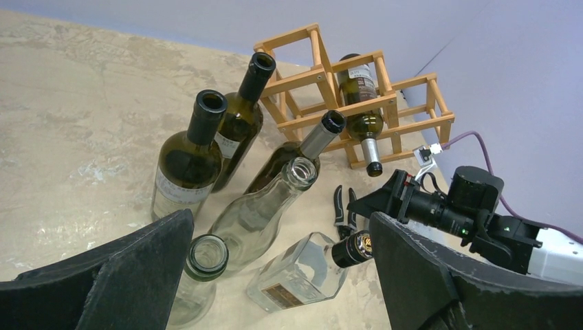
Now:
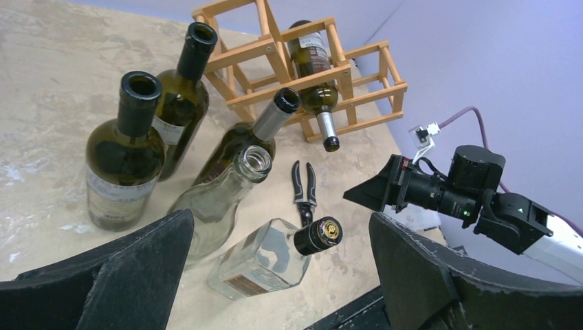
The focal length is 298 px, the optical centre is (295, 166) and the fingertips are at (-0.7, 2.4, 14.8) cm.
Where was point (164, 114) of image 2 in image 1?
[224, 130]
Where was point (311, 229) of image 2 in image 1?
[349, 242]
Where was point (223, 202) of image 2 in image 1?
[268, 212]
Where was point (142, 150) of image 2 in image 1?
[204, 158]
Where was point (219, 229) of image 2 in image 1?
[261, 238]
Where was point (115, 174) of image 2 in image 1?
[180, 178]
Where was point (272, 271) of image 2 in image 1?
[309, 282]
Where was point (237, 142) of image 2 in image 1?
[285, 159]
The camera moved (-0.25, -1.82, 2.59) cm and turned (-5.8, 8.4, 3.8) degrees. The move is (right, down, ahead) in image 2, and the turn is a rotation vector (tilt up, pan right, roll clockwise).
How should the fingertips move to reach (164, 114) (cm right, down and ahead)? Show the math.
Same point in image 1: (224, 130)
Lens distortion: small
Corrected for the turn = (224, 130) rotated by (5.8, -8.4, -3.8) degrees = (171, 103)
Shift in y = 103 − 114 = -11 px
Pixels from centre = 103 − 166 = -63 px
Depth = (focal length × move down − pixels from centre × move ahead) / shift = (298 × (-1.82) − (-63) × 2.59) / (-11) = (-542.36 − (-163.17)) / (-11) = -379.19 / (-11) = 34.5 cm
Right of the camera = (x − centre x) × depth / focal length = (164 − 295) × 34.5 / 298 = -15.2 cm
Down from the camera = (y − centre y) × depth / focal length = (114 − 166) × 34.5 / 298 = -6.0 cm
Offset = (right, down, depth) − fingertips = (-15.2, -6.0, 34.5) − (-0.7, 2.4, 14.8) = (-14.5, -8.4, 19.7) cm
Between the fingers? no
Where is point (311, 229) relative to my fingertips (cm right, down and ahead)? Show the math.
Same point in image 1: (349, 242)
Lens distortion: small
Corrected for the turn = (349, 242) rotated by (5.8, -8.4, -3.8) degrees = (308, 207)
Shift in y = 207 − 229 = -22 px
Pixels from centre = 207 − 166 = 41 px
Depth = (focal length × move down − pixels from centre × move ahead) / shift = (298 × (-1.82) − 41 × 2.59) / (-22) = (-542.36 − 106.19) / (-22) = -648.55 / (-22) = 29.5 cm
Right of the camera = (x − centre x) × depth / focal length = (311 − 295) × 29.5 / 298 = 1.6 cm
Down from the camera = (y − centre y) × depth / focal length = (229 − 166) × 29.5 / 298 = 6.2 cm
Offset = (right, down, depth) − fingertips = (1.6, 6.2, 29.5) − (-0.7, 2.4, 14.8) = (2.3, 3.8, 14.7) cm
Between the fingers? no
